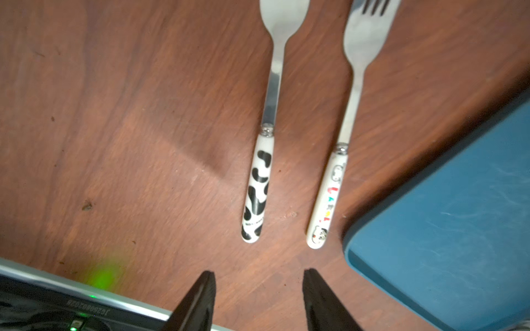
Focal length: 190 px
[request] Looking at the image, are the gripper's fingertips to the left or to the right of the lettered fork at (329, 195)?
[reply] left
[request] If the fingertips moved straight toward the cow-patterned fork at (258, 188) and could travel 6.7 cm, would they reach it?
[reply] yes
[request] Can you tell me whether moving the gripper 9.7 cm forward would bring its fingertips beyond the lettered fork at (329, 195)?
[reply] yes
